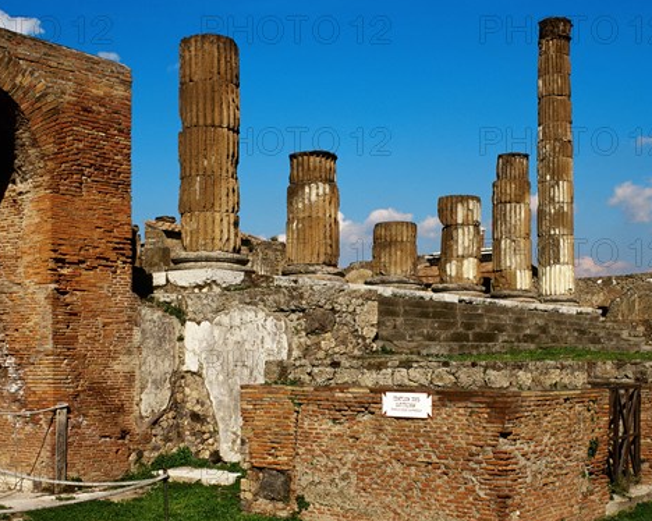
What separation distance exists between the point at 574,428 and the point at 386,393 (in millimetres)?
1848

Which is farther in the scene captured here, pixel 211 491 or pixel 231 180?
pixel 231 180

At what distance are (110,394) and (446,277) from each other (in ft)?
35.0

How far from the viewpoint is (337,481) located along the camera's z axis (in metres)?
8.63

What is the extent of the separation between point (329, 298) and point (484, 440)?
4.57m

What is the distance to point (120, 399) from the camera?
1164cm

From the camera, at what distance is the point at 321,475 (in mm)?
8764

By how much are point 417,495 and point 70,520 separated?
354cm

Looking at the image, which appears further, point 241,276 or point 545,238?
point 545,238

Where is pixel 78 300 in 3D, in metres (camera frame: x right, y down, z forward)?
(-3.00, 0.48, 11.28)

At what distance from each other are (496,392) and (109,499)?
15.9ft

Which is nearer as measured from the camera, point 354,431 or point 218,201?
point 354,431

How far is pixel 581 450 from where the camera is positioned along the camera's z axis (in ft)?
28.7

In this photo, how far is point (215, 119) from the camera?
43.5 feet

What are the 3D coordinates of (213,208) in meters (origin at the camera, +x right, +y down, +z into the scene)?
(-1.60, -0.75, 13.22)

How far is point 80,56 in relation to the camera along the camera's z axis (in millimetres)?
11573

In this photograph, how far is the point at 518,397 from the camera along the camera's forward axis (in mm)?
7762

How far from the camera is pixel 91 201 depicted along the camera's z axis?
11473mm

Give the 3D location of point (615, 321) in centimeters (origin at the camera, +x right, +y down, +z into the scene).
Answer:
(664, 139, 2120)

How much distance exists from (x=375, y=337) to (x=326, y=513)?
404 cm

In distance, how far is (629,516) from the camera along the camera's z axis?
9.39m

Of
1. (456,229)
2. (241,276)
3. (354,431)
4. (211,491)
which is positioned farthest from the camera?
(456,229)

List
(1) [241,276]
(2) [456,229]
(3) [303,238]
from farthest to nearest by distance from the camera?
(2) [456,229], (3) [303,238], (1) [241,276]
